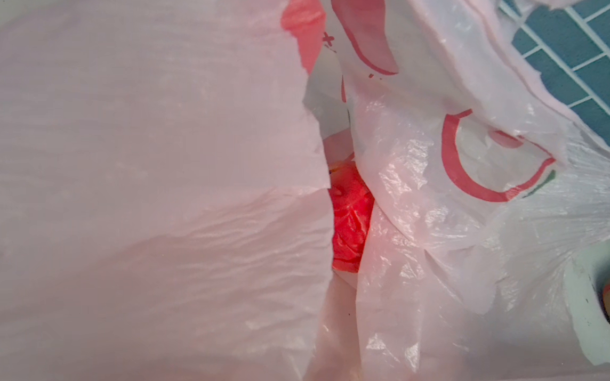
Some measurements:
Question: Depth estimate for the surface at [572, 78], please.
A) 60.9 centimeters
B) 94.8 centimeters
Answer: A

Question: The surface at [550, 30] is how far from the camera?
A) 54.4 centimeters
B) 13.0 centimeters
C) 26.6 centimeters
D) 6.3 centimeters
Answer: A

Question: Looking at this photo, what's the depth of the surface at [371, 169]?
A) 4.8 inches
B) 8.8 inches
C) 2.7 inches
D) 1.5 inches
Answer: B

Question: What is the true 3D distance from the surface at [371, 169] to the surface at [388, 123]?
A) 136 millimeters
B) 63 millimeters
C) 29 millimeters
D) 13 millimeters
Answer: C

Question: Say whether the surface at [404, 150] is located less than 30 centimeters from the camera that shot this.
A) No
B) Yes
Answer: B

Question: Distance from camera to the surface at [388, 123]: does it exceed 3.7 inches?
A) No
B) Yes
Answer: B

